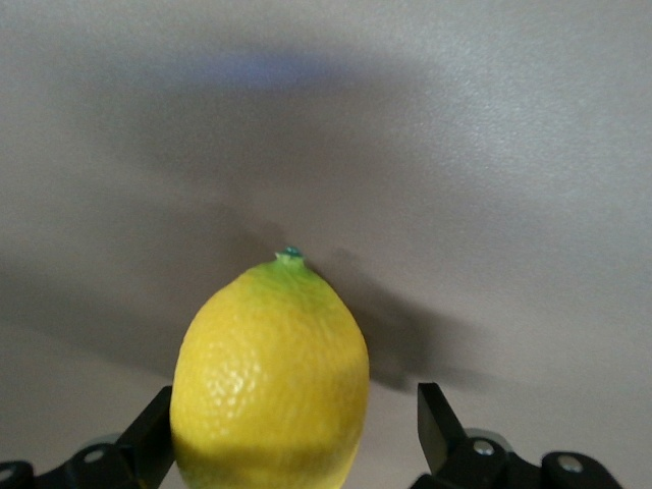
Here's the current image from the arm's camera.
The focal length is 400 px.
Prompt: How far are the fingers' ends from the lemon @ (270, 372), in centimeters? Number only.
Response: 6.0

